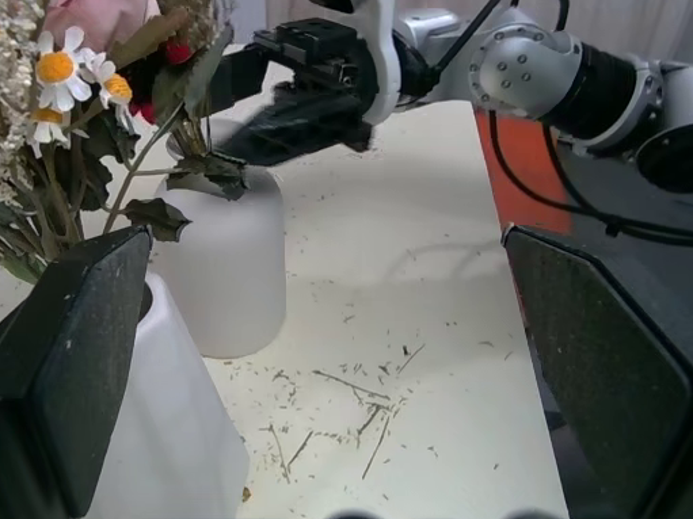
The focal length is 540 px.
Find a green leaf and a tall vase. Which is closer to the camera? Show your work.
Green leaf: at (156, 213), depth ≈ 16.4 cm
Tall vase: at (223, 271), depth ≈ 29.0 cm
Compare the depths: 16.4 < 29.0
Answer: green leaf
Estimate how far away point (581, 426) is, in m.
0.079
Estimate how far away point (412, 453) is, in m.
0.282
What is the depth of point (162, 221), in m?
0.165
